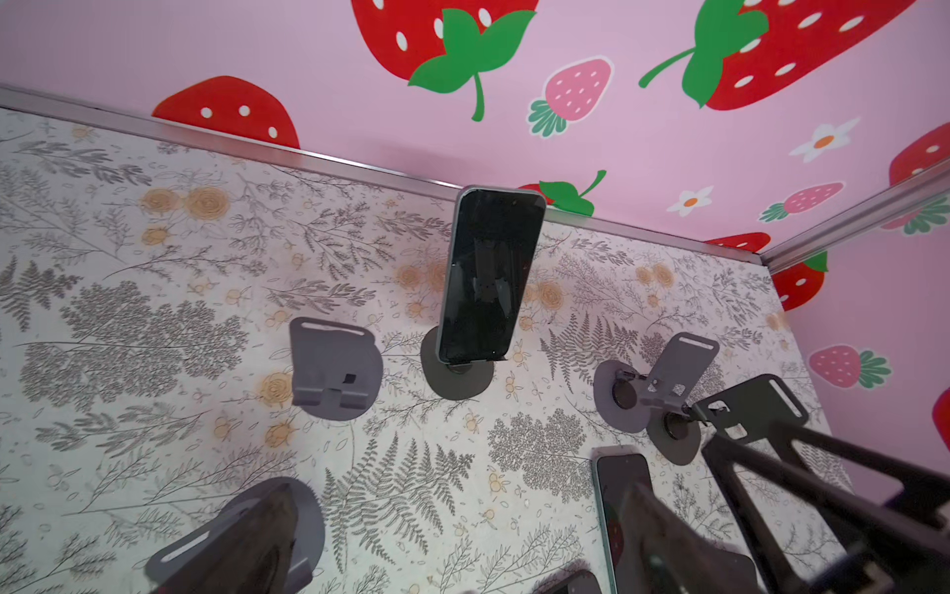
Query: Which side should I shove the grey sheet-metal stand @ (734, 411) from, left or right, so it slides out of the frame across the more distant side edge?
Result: Right
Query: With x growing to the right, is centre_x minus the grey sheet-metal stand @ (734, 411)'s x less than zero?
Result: Yes
